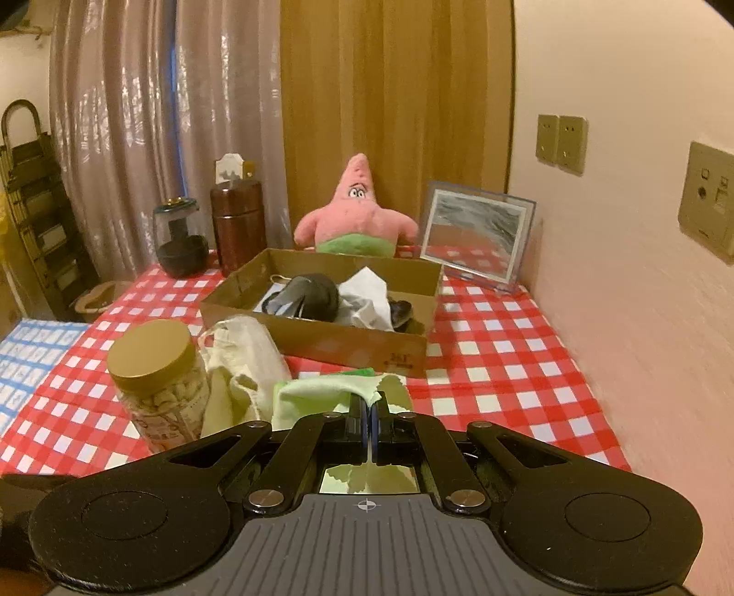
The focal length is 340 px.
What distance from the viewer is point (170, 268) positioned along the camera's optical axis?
659mm

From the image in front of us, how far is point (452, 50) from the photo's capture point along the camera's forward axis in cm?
53.8

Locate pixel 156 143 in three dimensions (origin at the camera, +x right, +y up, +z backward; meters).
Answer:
(-1.062, 0.881, -1.329)

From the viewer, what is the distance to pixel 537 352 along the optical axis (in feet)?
1.484

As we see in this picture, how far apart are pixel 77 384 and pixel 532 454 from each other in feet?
1.928

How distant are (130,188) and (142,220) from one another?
209mm

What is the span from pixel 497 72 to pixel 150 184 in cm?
171.4

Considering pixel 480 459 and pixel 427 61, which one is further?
pixel 427 61

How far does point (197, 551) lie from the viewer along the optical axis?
0.129 feet

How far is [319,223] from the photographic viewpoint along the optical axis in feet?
2.089

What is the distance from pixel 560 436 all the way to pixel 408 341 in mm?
213

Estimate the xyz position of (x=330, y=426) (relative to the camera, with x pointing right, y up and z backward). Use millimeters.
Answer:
(-10, -31, -93)

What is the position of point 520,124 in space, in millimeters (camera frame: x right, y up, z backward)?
(323, 405, -587)

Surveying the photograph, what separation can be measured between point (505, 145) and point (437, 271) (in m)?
0.372

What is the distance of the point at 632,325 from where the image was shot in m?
0.307

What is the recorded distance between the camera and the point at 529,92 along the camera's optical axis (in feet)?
1.691

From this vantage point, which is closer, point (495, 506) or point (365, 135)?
point (495, 506)

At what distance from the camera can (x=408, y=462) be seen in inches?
3.56

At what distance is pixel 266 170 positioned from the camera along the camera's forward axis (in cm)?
149.7

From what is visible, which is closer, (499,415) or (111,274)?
(499,415)

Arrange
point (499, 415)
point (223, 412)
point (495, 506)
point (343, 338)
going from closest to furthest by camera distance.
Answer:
point (495, 506) → point (223, 412) → point (499, 415) → point (343, 338)

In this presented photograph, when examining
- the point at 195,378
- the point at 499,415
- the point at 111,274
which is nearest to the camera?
the point at 195,378

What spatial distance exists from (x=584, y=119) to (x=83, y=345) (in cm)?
89.9
